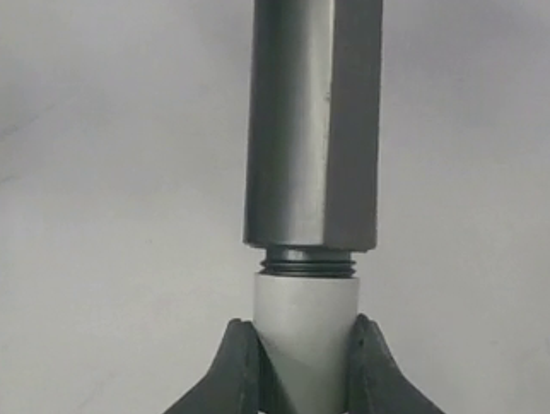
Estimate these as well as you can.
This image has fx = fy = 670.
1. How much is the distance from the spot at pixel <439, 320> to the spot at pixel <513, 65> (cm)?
About 16 cm apart.
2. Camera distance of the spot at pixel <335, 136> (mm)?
132 mm from the camera.
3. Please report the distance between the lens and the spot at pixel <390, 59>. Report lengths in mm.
Approximately 385 mm.
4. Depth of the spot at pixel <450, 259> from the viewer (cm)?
30 cm, roughly.
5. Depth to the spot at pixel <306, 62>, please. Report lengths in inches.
Roughly 5 in from the viewpoint.
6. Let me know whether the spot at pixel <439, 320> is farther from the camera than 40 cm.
No
